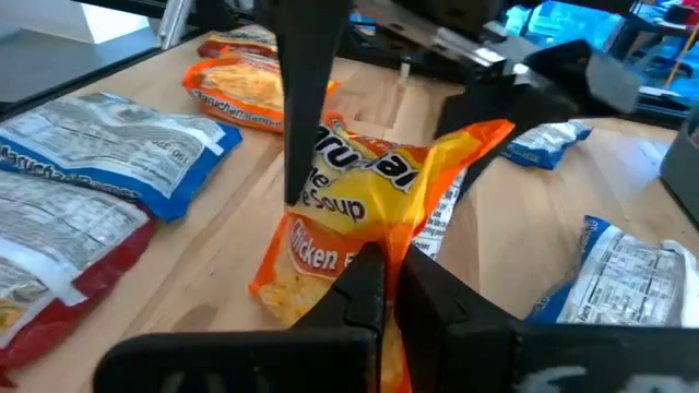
The distance between the camera and the spot at pixel (592,227) comes out to 25 cm.
By my estimate, the spot at pixel (269,191) is 28 cm from the camera.
The distance from the camera to the spot at pixel (418,134) minus the distance to the spot at pixel (97,116) comes out to 12 cm.
From the viewpoint of this photo, the spot at pixel (188,121) is 28 cm away.
In the comparison between the spot at pixel (104,95) and the spot at pixel (442,177), the closer to the camera is the spot at pixel (442,177).
From the spot at pixel (97,116) to the spot at pixel (188,121) it is 6 cm.
